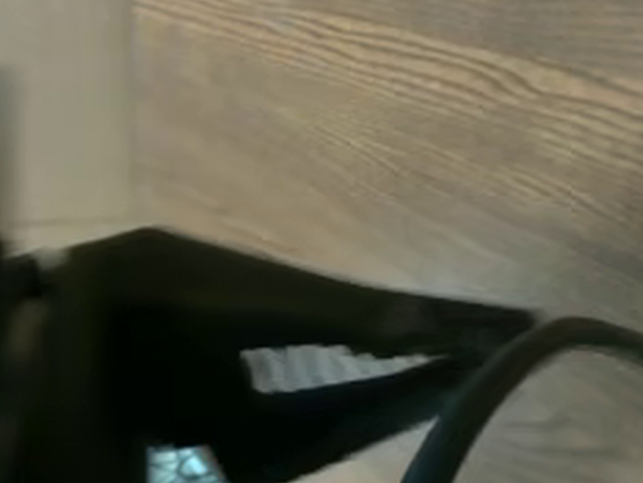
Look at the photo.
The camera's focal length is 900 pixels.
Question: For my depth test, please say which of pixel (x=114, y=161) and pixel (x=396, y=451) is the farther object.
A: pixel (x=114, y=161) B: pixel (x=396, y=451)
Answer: A

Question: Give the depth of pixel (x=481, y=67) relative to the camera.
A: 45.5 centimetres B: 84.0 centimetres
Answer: A

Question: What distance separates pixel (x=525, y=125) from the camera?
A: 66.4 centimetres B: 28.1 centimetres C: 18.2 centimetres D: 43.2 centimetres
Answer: D

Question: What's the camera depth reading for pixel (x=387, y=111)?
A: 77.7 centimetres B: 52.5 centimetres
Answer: B

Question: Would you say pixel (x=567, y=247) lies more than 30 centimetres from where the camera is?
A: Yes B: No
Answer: A

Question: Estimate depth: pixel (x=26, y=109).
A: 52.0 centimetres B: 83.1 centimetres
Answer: B

